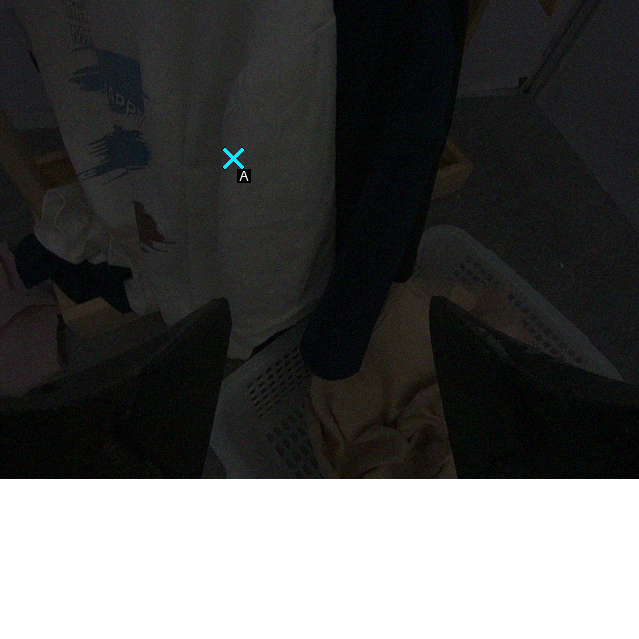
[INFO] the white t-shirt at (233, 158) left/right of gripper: left
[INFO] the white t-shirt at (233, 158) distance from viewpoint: 18.4cm
